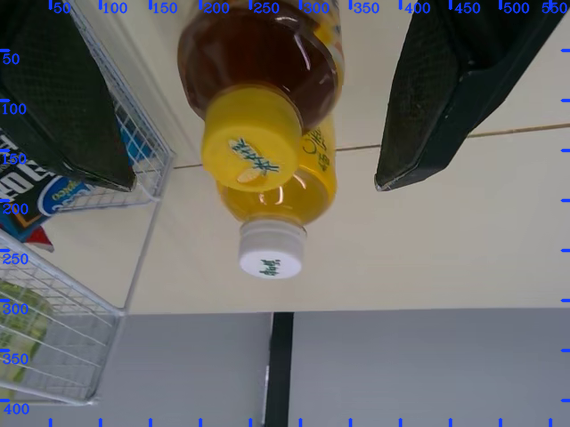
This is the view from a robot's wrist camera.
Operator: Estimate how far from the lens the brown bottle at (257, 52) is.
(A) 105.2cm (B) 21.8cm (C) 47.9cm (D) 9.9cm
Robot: D
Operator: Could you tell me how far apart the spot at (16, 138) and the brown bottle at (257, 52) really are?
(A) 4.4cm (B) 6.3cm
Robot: B
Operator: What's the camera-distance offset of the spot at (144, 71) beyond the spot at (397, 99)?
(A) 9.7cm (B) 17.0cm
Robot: B
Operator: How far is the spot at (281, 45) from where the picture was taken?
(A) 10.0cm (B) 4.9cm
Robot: A
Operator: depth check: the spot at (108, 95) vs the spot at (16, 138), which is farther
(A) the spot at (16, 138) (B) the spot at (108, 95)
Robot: B
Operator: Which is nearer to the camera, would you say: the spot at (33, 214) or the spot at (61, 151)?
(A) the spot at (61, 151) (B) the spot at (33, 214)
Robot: A
